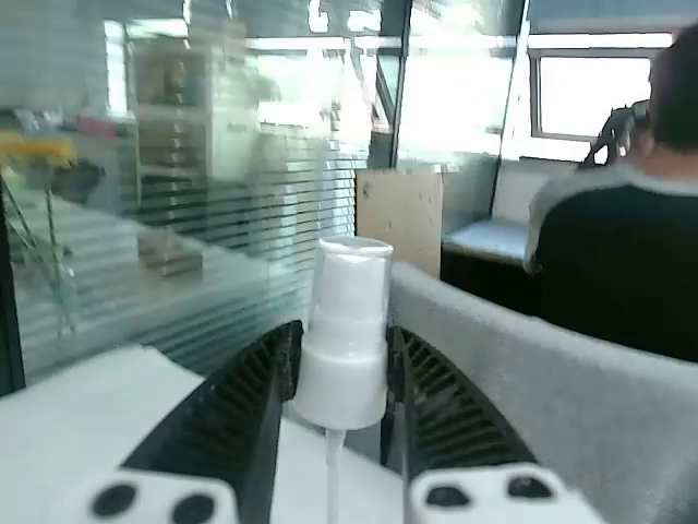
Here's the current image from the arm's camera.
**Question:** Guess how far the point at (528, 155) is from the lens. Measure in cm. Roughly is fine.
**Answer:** ~202 centimetres

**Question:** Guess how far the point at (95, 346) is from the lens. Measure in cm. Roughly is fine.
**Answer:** ~74 centimetres

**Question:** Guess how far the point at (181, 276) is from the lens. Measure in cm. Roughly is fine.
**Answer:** ~82 centimetres

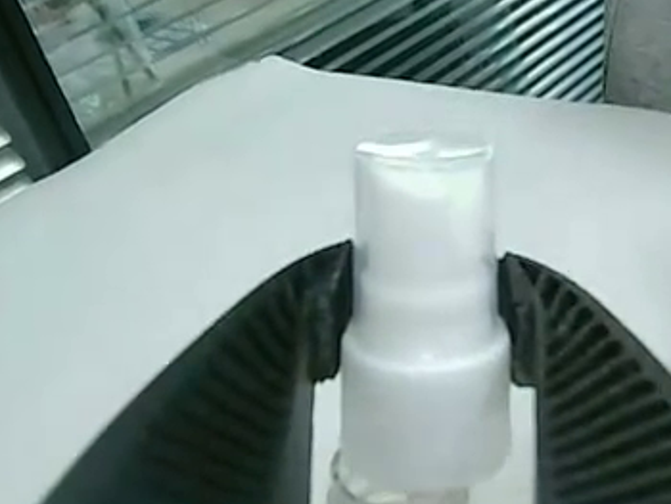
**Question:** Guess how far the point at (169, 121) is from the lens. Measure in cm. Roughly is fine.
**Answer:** ~80 centimetres

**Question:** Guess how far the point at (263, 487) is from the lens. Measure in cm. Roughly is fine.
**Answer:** ~10 centimetres

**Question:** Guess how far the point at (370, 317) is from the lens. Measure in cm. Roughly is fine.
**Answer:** ~13 centimetres

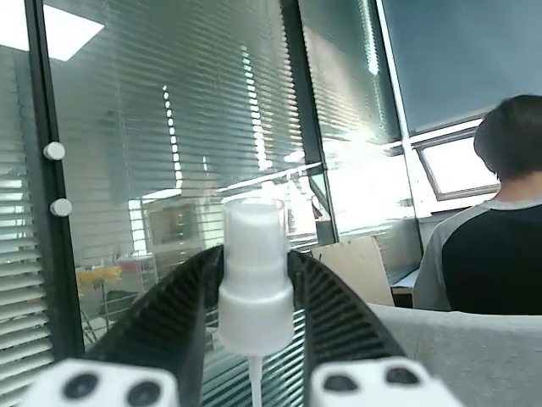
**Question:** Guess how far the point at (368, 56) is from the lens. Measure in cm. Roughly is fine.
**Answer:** ~192 centimetres

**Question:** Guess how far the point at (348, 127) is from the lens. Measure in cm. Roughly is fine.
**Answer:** ~160 centimetres

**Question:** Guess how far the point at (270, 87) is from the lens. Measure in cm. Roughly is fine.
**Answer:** ~125 centimetres

